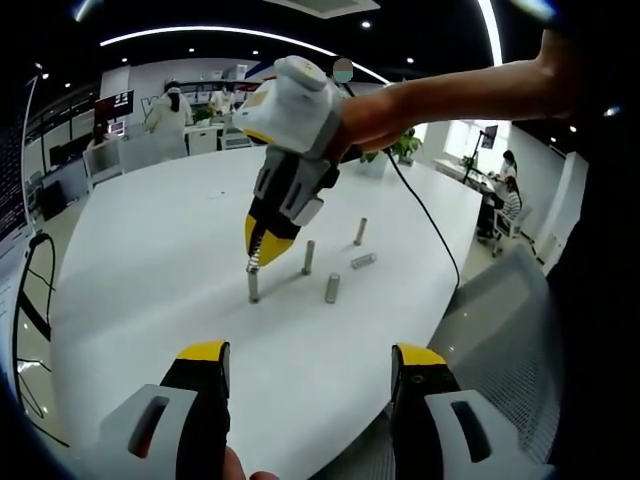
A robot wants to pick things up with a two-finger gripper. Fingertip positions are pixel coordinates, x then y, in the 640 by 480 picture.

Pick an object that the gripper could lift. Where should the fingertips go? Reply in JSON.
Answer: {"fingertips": [[319, 287], [344, 292]]}

